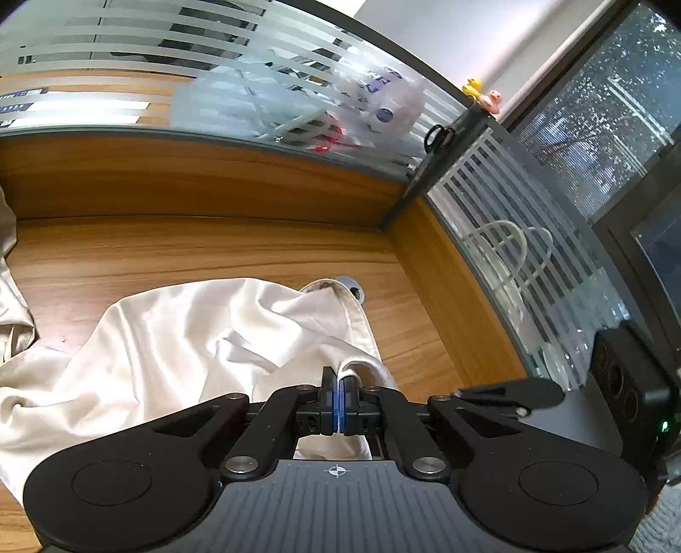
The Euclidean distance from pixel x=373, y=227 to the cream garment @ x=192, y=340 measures 0.400 metres.
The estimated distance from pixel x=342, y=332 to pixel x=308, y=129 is 0.257 metres.
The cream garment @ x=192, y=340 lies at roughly 0.283 metres from the camera.
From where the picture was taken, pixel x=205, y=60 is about 0.223 metres away.
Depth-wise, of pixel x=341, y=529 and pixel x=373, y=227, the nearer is pixel x=341, y=529.
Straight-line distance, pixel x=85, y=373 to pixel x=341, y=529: 0.266 metres.
